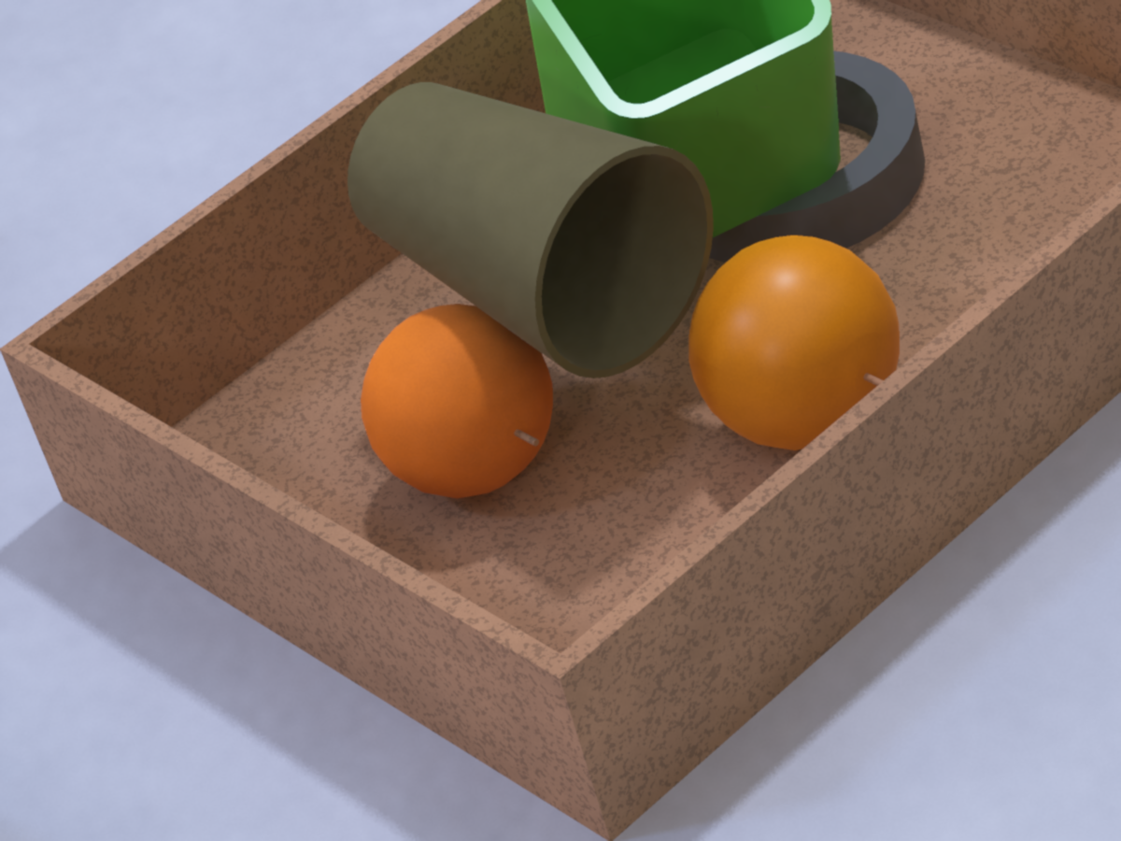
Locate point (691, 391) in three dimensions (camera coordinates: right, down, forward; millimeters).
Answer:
(48, -11, 1306)

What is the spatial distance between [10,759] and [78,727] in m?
0.025

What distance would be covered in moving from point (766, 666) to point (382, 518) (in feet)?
0.598

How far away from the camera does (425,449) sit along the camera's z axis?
1249 mm

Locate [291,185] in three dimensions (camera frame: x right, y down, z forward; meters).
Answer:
(-0.102, -0.089, 1.356)

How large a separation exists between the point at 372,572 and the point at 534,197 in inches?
5.63

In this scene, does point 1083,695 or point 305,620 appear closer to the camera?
point 1083,695

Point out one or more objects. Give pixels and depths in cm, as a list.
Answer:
- bin [717, 119]: 127.8 cm

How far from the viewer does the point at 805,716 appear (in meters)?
1.173

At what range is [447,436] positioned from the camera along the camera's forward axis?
1.245 m

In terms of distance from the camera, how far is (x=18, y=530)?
1.336 meters

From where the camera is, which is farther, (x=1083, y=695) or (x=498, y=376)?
(x=498, y=376)

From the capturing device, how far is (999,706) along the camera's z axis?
3.795ft

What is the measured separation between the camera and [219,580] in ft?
4.172

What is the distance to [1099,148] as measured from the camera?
1.362m

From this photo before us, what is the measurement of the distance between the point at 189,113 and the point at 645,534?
0.371 m

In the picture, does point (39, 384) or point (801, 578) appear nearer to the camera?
point (801, 578)

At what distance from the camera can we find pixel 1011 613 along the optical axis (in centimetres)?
118.8
